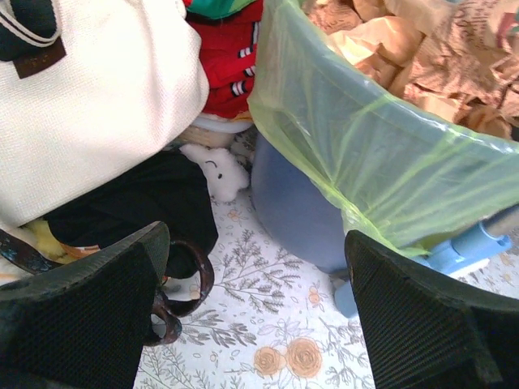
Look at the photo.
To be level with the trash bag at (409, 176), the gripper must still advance 3.8 centimeters.
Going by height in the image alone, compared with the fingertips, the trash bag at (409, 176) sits higher.
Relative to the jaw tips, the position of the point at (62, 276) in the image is lower.
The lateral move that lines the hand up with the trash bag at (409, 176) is 8.4 centimeters to the right.
